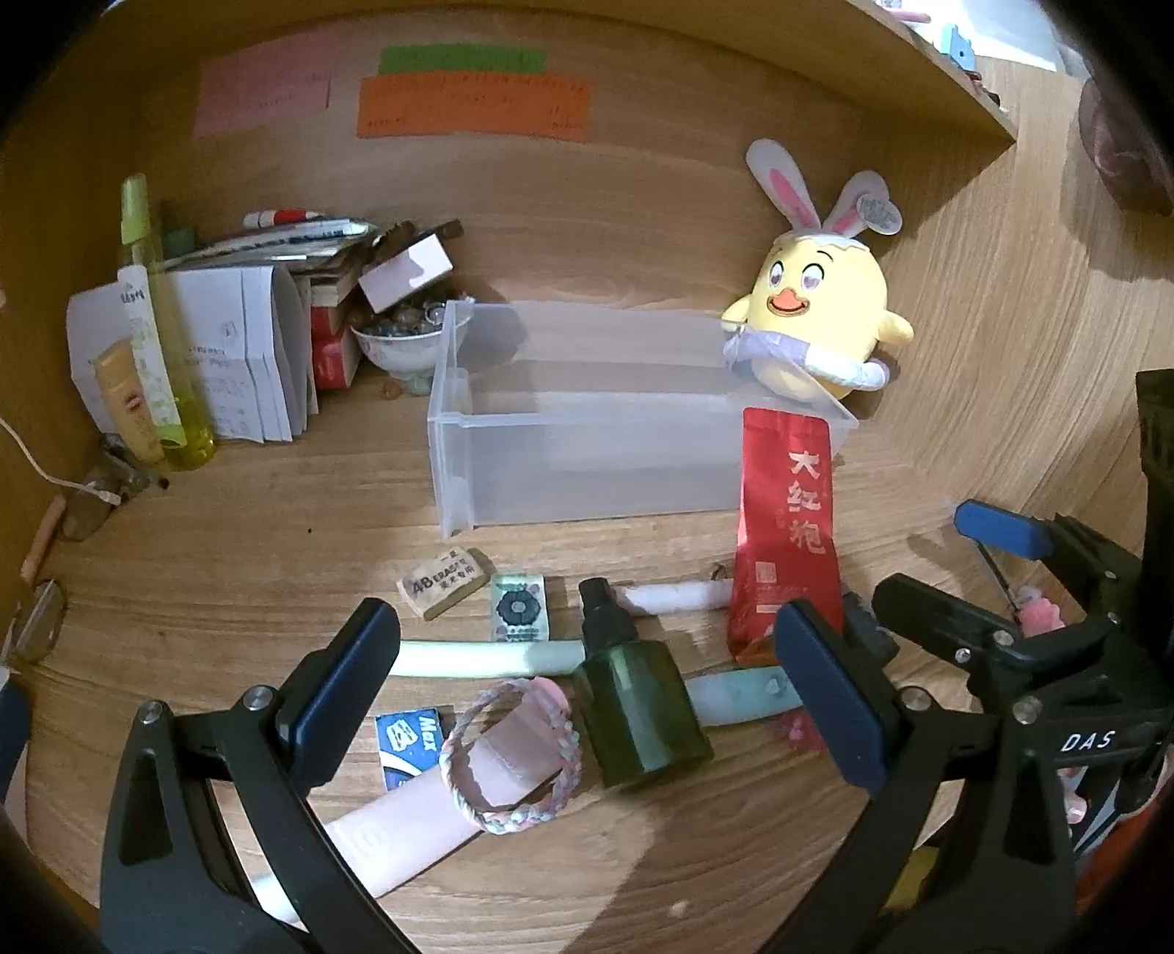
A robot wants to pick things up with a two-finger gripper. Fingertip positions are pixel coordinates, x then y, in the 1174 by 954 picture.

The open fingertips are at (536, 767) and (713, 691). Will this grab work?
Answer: No

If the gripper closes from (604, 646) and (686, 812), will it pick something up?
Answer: Yes

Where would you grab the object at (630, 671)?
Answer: [[600, 646], [664, 818]]

